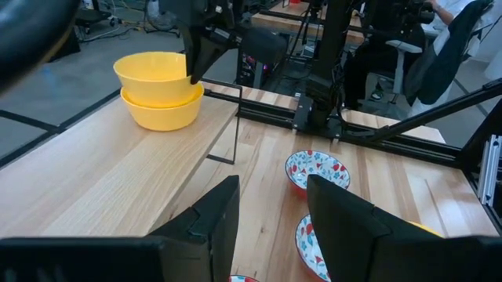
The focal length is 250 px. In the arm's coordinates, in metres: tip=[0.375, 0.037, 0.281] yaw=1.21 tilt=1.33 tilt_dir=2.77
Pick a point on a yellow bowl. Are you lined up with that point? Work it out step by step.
Yellow bowl: pixel (150, 71)
Going straight down, the gripper lands: below the picture
Error right in the picture ≈ -0.169 m
Error up in the picture ≈ 0.314 m
Picture right, in the arm's axes = (cos(yaw), sin(yaw)) = (cos(1.21), sin(1.21)) = (0.353, 0.936)
Picture up, in the arm's axes = (-sin(yaw), cos(yaw)) = (-0.936, 0.353)
Move = error right · picture right + error up · picture up = -0.169 · (0.353, 0.936) + 0.314 · (-0.936, 0.353) = (-0.354, -0.047) m
Target = tip + move = (0.375, 0.037) + (-0.354, -0.047) = (0.021, -0.010) m
Length of the move = √((-0.354)² + (-0.047)²) = 0.357 m
Lined up (within 0.02 m)? 0.357 ≥ 0.02, so no
